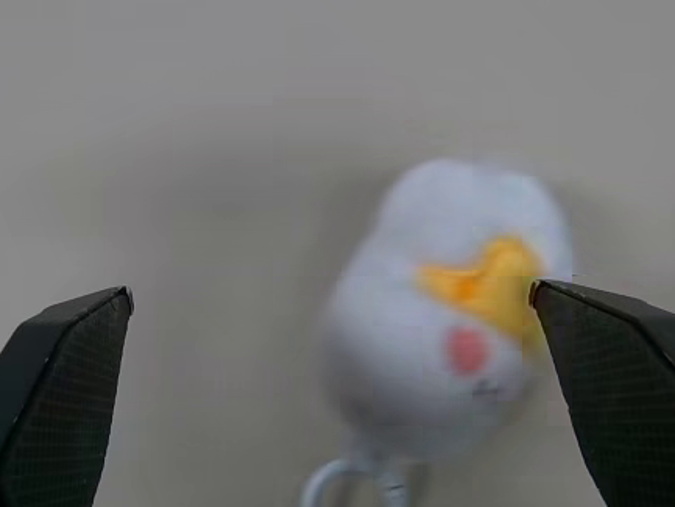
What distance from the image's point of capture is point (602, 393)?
89 mm

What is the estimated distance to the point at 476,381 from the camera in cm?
11.7

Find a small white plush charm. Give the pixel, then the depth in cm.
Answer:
[446, 306], 12.0 cm

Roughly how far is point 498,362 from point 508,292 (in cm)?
1.4

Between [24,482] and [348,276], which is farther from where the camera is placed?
[348,276]

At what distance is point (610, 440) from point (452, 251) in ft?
0.164

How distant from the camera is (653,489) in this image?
0.077 metres

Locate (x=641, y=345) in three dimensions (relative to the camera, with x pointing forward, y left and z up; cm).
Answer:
(8.0, -3.7, -1.1)

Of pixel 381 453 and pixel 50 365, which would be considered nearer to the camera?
pixel 50 365

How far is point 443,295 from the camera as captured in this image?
121mm

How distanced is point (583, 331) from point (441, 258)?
0.120 ft

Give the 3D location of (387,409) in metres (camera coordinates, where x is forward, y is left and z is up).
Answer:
(0.121, -0.009, -0.030)

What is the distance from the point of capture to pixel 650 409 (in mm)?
78

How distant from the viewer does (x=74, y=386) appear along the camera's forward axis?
0.074 m

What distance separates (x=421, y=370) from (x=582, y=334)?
0.031 metres

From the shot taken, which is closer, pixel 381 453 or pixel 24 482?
pixel 24 482

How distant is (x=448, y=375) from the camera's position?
117mm

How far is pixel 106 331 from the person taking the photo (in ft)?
0.299
